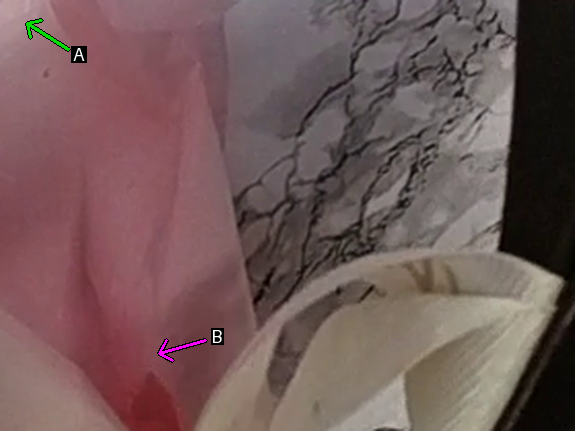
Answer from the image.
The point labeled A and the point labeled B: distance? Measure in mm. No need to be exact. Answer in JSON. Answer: {"result_mm": 111}
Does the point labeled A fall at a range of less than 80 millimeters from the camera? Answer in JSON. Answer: {"result": false}
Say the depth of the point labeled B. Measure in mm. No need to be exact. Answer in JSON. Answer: {"result_mm": 144}
